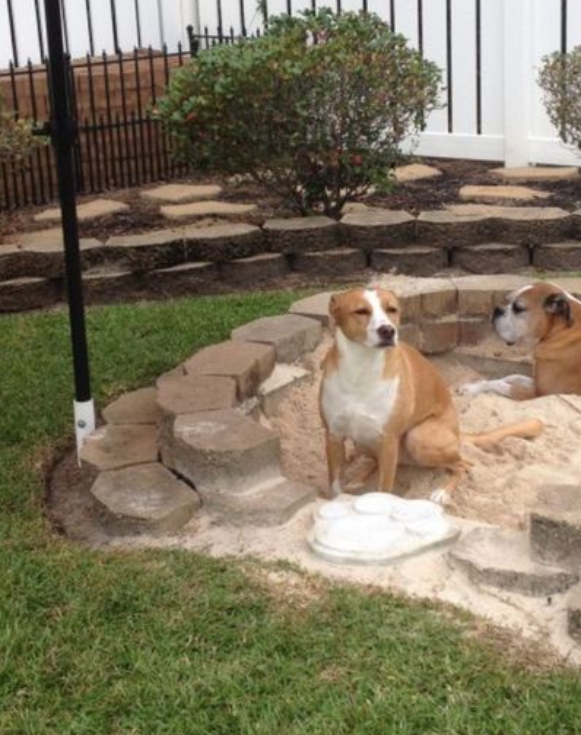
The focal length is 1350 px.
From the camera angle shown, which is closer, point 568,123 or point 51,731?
point 51,731

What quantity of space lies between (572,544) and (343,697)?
822 millimetres

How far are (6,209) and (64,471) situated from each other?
3.81 metres

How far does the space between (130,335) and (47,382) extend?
0.61 meters

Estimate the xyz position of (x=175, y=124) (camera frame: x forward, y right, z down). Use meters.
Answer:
(7.34, -0.63, -1.33)

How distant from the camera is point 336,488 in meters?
4.51

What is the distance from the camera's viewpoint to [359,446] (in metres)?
4.49

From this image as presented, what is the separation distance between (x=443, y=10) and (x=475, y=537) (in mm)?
6108

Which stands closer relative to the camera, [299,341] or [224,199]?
[299,341]

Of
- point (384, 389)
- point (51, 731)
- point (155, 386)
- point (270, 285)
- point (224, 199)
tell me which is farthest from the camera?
point (224, 199)

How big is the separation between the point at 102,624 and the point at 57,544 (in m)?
0.58

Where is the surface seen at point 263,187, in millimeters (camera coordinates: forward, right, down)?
(8098, -163, -1083)

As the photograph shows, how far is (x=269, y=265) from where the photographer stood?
7041 millimetres

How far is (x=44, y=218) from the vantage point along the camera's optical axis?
26.6 feet

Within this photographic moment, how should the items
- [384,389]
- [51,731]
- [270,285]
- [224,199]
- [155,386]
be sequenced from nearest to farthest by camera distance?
[51,731]
[384,389]
[155,386]
[270,285]
[224,199]

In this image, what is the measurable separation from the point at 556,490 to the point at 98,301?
352cm

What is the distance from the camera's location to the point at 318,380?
5.42m

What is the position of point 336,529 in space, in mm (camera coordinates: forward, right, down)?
(4050, 138, 483)

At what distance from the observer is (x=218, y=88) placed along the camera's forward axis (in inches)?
278

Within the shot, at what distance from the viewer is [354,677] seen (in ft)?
11.1

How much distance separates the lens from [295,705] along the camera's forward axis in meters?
3.28

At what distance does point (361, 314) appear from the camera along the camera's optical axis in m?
4.15
